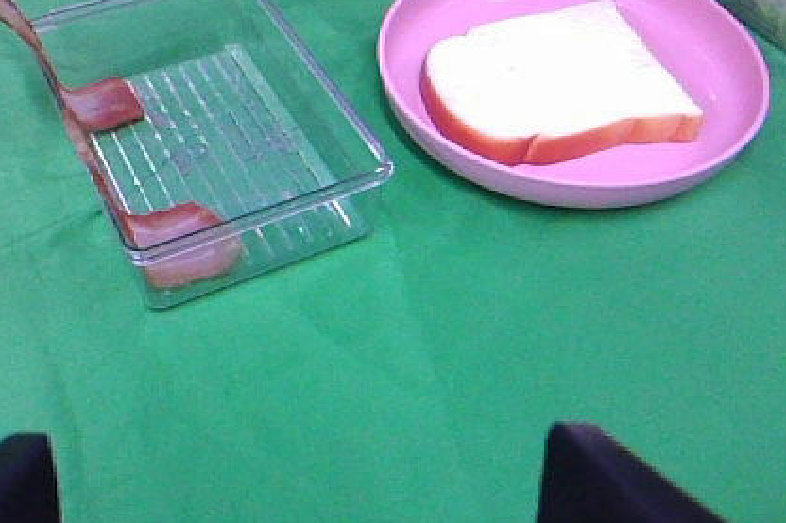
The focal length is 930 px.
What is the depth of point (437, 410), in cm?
40.7
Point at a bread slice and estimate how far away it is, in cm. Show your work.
Position in the image: (560, 84)
Edge pixels: (428, 105), (663, 67)
Size in pixels = sqrt((663 - 428)**2 + (105 - 67)**2) = 238 px
Physical size ~ 13.2 cm
Depth = focal length * physical size / size in pixels = 930 * 13.2 / 238 = 51.6 cm
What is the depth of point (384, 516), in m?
0.376
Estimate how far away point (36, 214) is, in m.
0.484
